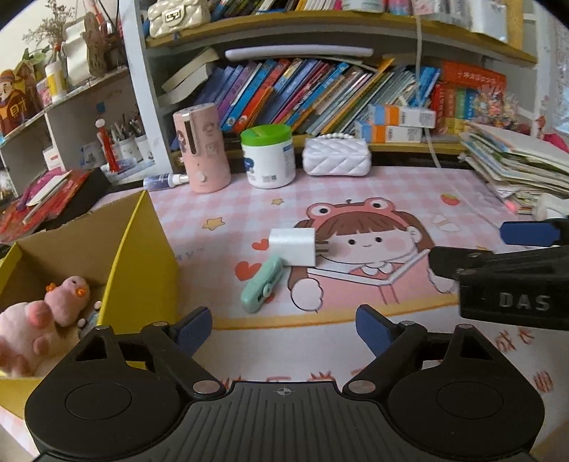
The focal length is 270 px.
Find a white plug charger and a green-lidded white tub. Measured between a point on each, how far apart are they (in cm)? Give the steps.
White plug charger: pixel (293, 247), depth ≈ 30.0 cm
Green-lidded white tub: pixel (269, 156), depth ≈ 44.0 cm
Offset in the image plane ≈ 16.0 cm
Depth offset = 44.0 - 30.0 = 14.0 cm
Straight-line distance = √(offset in the image plane² + depth offset²) = √(16.0² + 14.0²) = 21.3 cm
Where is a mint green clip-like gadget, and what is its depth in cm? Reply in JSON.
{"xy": [261, 285], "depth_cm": 27.3}
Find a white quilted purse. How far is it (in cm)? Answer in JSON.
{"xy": [336, 156], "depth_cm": 45.9}
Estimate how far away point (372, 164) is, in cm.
55.1
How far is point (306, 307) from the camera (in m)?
0.27
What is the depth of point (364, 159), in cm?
45.3
